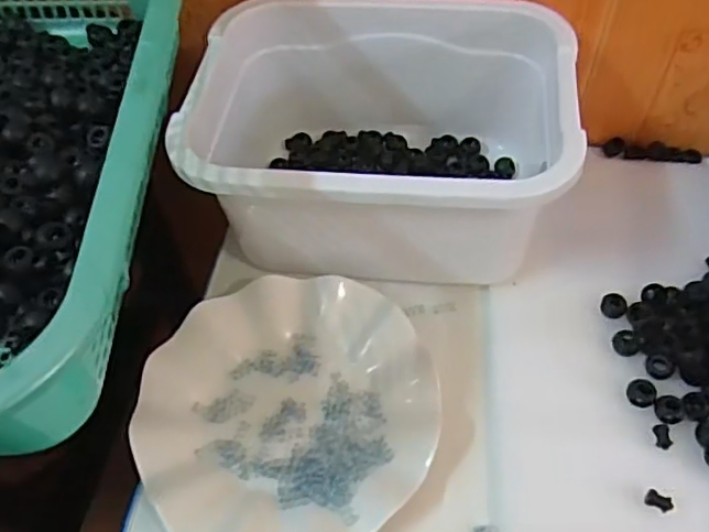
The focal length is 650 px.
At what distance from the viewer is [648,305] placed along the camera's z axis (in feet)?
1.440

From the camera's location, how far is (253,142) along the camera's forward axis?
1.740 feet

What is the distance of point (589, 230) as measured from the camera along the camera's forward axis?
1.612ft

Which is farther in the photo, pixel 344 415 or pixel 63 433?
pixel 344 415

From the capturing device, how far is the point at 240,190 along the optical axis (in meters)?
0.381

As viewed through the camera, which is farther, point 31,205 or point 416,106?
point 416,106

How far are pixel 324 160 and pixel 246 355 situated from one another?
0.596ft

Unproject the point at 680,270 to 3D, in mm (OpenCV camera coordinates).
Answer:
(237, 3, 464)

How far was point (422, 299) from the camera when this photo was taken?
473mm

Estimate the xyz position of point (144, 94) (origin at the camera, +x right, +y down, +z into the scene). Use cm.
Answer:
(-9.5, -7.8, 30.4)

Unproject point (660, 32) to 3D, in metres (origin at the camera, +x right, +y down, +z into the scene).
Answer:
(0.227, -0.173, 0.477)

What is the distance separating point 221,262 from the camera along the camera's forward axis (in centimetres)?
49.5

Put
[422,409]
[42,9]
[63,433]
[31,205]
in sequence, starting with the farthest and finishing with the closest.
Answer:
[42,9] > [422,409] > [31,205] > [63,433]

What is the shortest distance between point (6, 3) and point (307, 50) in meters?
0.218

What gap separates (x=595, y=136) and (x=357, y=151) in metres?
0.203

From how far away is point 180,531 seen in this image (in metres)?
0.359

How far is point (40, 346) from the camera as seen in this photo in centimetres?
22.7

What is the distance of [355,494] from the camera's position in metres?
0.376

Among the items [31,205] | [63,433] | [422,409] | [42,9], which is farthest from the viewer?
[42,9]

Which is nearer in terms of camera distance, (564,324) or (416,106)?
(564,324)

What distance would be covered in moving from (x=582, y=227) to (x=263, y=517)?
1.017 feet

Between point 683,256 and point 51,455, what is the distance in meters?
0.505

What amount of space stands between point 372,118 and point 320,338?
20.8 cm
